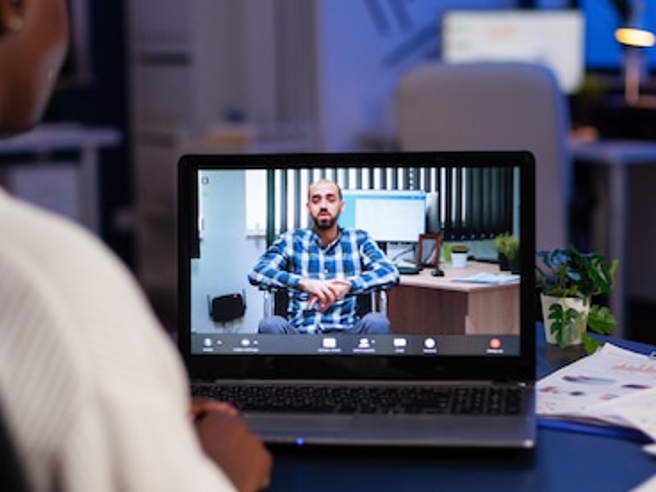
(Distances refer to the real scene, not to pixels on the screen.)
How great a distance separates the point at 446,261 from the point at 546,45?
375 cm

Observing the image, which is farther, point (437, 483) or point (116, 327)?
point (437, 483)

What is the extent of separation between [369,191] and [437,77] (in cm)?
238

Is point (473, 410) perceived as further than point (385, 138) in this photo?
No

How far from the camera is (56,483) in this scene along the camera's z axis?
84cm

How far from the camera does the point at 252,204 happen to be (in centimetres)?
166

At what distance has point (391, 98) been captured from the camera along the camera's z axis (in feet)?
17.9

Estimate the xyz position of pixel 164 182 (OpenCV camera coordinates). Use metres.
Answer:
(-0.66, -0.26, 6.00)

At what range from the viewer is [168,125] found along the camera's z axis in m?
6.07

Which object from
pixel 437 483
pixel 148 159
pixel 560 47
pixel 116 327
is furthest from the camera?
pixel 148 159

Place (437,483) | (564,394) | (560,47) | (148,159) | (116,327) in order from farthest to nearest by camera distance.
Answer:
(148,159), (560,47), (564,394), (437,483), (116,327)

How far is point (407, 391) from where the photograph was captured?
5.24 ft

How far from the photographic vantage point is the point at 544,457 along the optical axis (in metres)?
1.41

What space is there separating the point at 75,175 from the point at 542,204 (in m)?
1.96

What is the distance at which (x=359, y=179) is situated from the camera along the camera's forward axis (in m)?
1.66

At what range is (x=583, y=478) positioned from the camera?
134cm

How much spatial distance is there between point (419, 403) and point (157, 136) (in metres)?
4.73

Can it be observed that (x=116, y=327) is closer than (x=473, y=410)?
Yes

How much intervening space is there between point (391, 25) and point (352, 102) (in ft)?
1.05

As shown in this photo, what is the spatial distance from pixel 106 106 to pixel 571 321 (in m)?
4.78

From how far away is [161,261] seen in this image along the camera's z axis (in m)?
6.08

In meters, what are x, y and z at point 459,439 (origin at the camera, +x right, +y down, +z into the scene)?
(0.13, 0.18, 1.42)

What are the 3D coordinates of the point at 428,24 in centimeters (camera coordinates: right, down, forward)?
(37, -82, 551)
